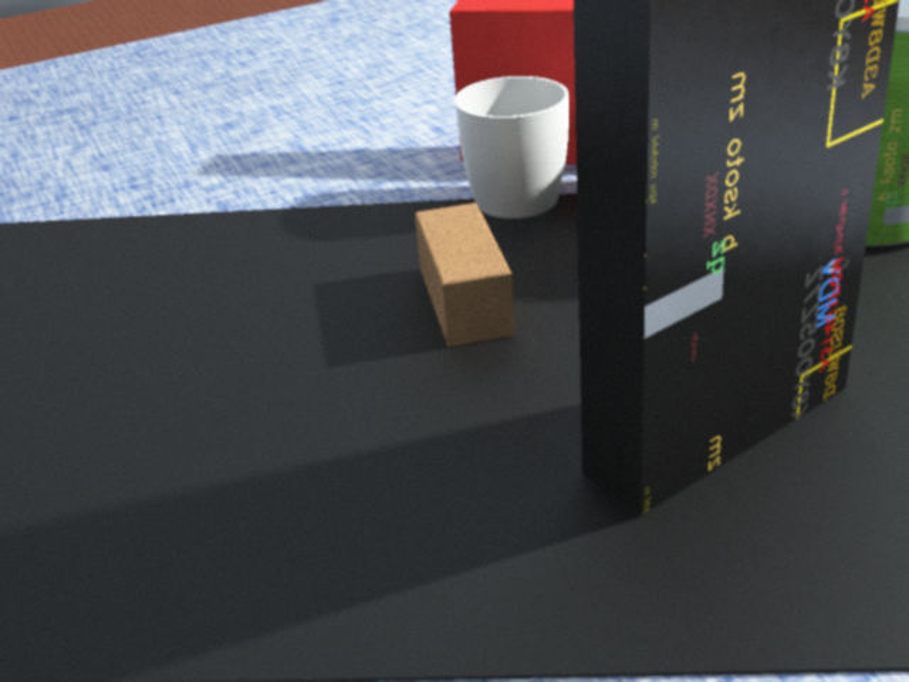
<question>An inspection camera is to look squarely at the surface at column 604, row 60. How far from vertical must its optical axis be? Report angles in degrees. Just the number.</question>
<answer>90</answer>
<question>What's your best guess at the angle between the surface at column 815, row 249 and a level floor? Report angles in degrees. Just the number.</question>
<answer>90</answer>
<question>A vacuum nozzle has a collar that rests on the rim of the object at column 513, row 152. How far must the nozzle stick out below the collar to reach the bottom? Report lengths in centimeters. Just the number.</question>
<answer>5.4</answer>
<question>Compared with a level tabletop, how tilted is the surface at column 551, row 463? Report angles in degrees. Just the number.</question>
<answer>0</answer>
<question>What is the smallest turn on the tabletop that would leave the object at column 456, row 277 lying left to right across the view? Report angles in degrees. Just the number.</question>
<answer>79</answer>
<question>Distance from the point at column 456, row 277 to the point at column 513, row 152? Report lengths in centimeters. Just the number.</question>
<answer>11.4</answer>
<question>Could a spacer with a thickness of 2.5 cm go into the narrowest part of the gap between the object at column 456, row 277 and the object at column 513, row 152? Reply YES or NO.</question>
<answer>YES</answer>
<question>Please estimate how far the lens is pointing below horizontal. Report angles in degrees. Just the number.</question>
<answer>33</answer>
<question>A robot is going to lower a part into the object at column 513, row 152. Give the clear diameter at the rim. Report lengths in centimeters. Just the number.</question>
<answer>5.5</answer>
